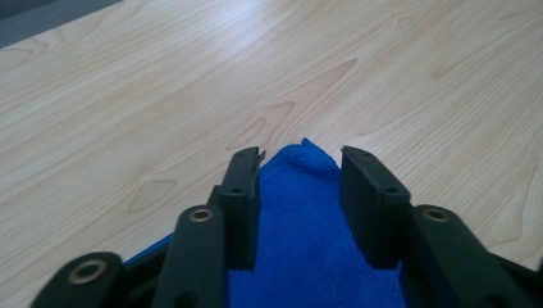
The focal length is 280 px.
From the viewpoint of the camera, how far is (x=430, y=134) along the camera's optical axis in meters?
0.197

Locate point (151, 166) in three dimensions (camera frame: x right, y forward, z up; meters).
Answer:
(-0.077, 0.178, -0.008)

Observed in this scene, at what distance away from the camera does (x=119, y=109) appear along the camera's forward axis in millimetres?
198

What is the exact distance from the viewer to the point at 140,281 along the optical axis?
0.064m

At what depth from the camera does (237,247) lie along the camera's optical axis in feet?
0.250

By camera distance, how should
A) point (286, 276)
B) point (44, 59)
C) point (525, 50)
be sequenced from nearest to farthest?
point (286, 276) → point (44, 59) → point (525, 50)

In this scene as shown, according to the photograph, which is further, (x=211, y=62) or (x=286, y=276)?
(x=211, y=62)

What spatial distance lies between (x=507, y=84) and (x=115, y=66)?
314mm

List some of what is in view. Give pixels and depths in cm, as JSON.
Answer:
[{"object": "blue cloth", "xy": [301, 250], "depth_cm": 14.9}]

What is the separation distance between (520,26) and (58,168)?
39.9cm

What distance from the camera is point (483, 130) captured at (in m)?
0.201

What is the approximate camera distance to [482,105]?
0.211 m

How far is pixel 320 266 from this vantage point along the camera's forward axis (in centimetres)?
14.6

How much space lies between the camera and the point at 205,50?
0.751ft

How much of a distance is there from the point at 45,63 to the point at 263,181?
0.201m

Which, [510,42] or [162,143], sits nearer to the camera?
[162,143]

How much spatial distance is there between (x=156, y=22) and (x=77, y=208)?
0.169m

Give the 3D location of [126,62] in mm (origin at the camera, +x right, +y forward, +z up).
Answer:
(-116, 220, 73)
